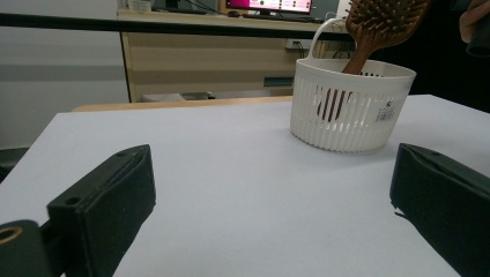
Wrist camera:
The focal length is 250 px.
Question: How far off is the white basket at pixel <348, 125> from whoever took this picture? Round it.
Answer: 12 inches

